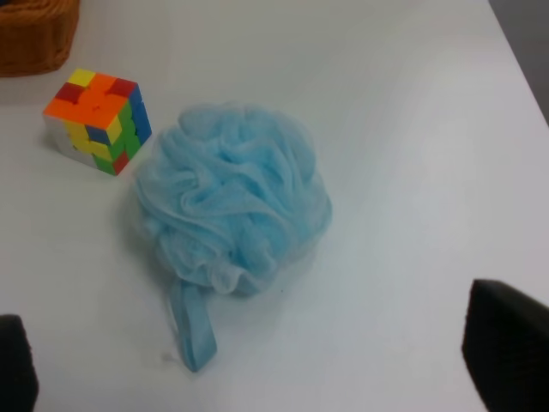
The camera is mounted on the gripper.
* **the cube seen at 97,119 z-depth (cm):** 34.7
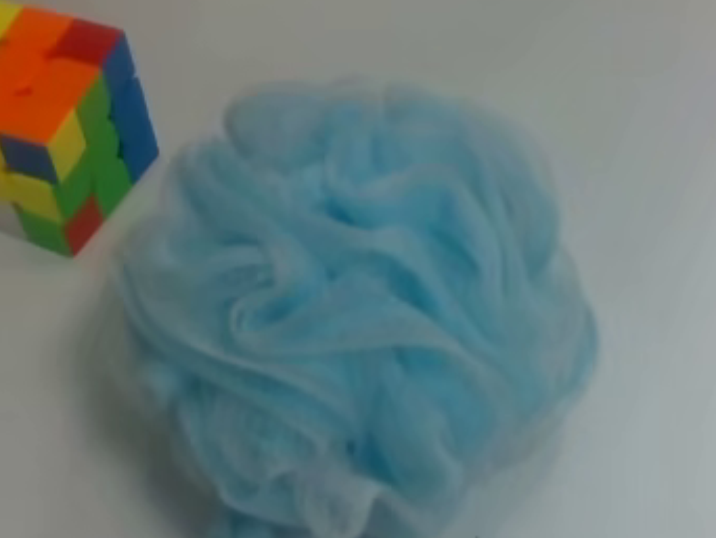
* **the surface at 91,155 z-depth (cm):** 37.3
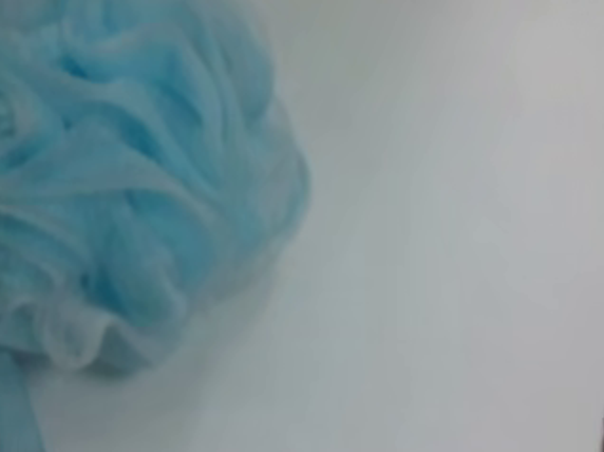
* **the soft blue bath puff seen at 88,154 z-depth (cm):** 28.5
